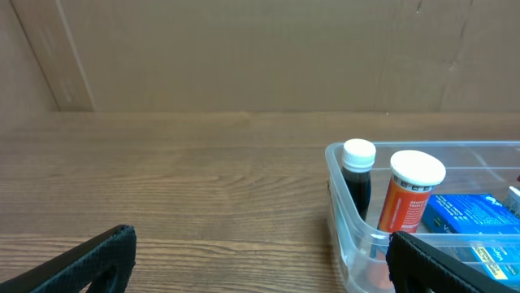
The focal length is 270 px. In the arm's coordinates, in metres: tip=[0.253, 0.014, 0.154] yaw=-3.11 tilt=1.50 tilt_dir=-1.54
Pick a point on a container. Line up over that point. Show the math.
Container: pixel (481, 162)
Where the gripper would land: below the image
Error right in the image ≈ 0.245 m
Error up in the image ≈ 0.177 m
Image right, in the arm's axes = (cos(yaw), sin(yaw)) = (cos(-3.11), sin(-3.11)) = (-1.000, -0.032)
Image up, in the arm's axes = (-sin(yaw), cos(yaw)) = (0.032, -1.000)
Move = error right × image right + error up × image up = 0.245 × (-1.000, -0.032) + 0.177 × (0.032, -1.000) = (-0.239, -0.185) m
New position = tip + move = (0.253, 0.014) + (-0.239, -0.185) = (0.014, -0.171) m
Distance to move = √((-0.239)² + (-0.185)²) = 0.302 m
Lined up already (within 0.02 m)? 0.302 ≥ 0.02, so no
